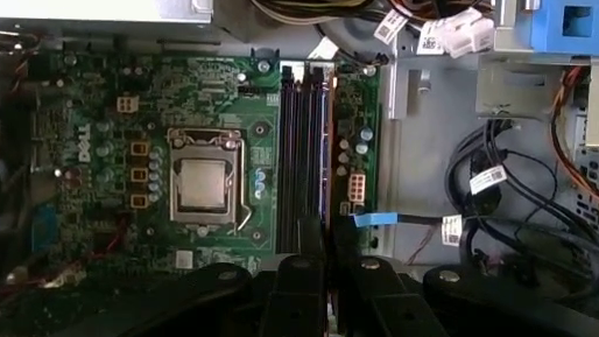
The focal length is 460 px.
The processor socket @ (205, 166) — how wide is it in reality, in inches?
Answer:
roughly 1.9 inches
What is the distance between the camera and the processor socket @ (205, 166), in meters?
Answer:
roughly 0.315 meters
